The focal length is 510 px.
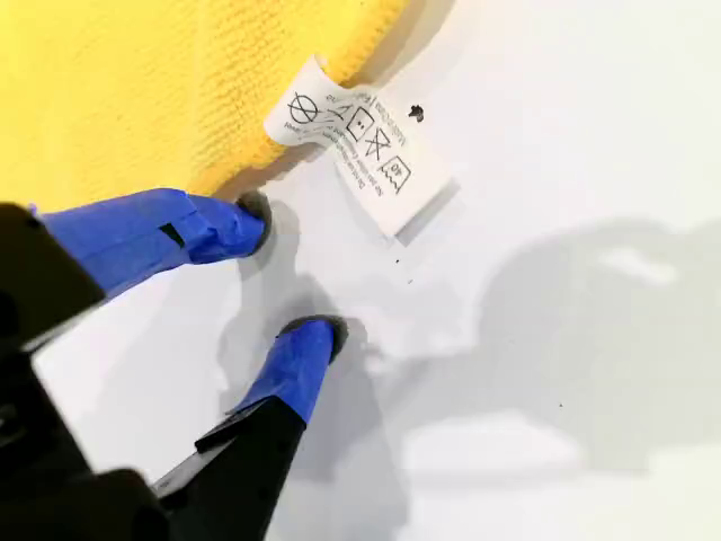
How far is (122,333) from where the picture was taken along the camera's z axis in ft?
0.640

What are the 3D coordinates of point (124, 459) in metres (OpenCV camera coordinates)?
(-0.095, 0.075, 0.203)

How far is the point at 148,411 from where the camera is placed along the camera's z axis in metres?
0.194

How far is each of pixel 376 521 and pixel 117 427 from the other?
0.114 m

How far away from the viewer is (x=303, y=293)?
158mm

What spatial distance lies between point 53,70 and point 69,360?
0.116m

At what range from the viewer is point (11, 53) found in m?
0.206

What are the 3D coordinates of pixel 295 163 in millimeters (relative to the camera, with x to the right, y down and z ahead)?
(-21, -32, 154)

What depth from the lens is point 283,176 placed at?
0.514 ft

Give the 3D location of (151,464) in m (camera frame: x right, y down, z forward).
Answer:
(-0.082, 0.075, 0.196)

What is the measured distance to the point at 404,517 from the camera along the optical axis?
0.487 ft

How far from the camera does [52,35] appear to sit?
0.195 m

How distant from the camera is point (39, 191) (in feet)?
0.685

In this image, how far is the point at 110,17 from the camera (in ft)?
0.588

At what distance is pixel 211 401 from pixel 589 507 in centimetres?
12.2
